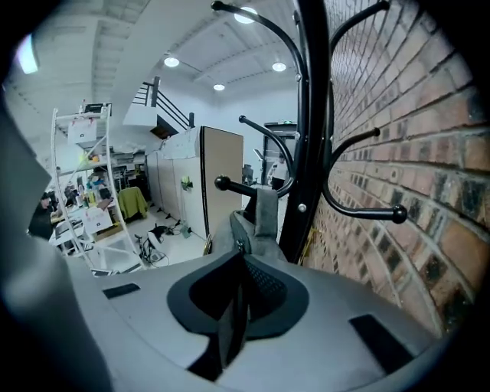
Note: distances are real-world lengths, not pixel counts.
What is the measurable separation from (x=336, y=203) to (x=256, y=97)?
515.5 cm

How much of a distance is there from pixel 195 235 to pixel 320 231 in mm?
1946

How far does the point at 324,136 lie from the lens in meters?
0.129

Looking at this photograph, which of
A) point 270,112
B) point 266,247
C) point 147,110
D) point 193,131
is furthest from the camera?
point 270,112

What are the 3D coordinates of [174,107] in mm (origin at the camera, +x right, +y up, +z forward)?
(-2213, 2791, 2958)

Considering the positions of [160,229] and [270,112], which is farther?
[270,112]

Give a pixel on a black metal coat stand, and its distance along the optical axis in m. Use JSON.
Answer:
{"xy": [306, 115], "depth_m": 0.129}

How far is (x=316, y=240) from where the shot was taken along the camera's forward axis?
3.453 ft

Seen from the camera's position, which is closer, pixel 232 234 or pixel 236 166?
pixel 232 234

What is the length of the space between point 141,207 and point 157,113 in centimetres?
288.2

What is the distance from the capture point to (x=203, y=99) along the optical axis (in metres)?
3.731

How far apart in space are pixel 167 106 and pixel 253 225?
14.781ft

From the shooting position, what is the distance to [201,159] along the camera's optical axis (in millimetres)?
1418

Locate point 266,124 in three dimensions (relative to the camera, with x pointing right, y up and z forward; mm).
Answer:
(929, 2682, 4048)

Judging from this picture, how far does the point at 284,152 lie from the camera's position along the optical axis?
19.2 cm

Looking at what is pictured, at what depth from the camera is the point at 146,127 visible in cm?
266.4

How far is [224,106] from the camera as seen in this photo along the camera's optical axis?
429.4 cm

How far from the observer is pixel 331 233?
2.201ft
